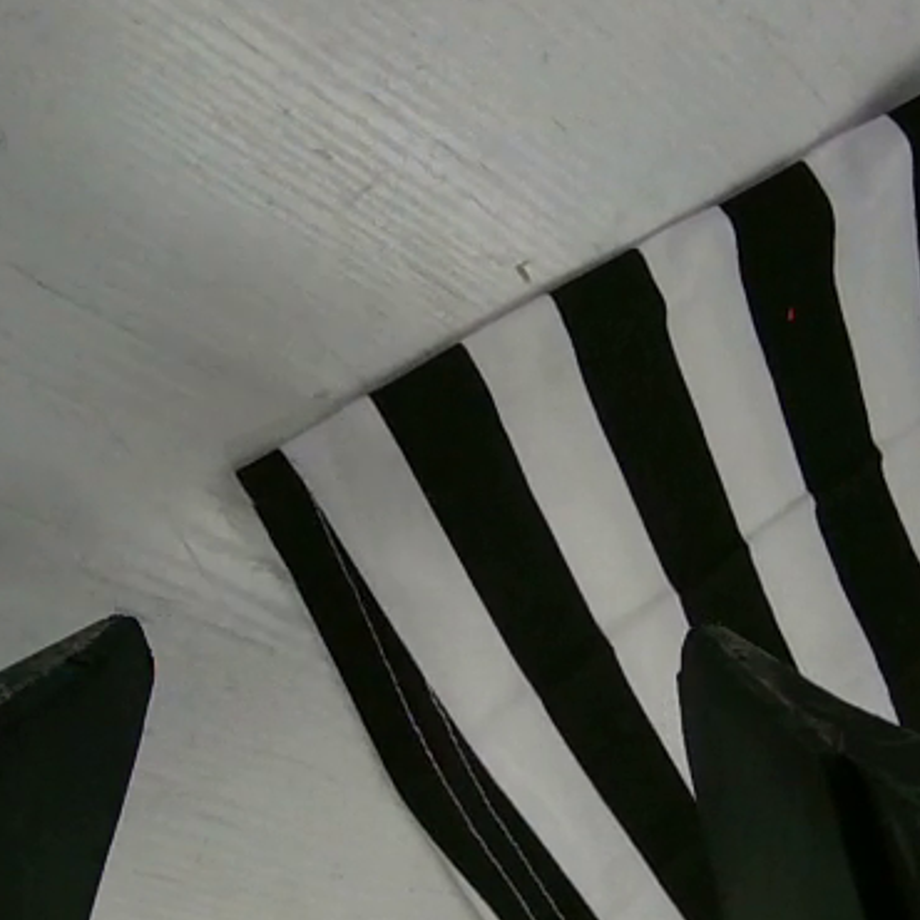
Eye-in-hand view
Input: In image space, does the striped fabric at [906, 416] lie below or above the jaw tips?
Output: Above.
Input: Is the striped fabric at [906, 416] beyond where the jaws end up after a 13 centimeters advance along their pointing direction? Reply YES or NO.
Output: NO.
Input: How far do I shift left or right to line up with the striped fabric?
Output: Right: 11.1 centimeters.
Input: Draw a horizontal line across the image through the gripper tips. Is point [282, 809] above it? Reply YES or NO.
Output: NO.
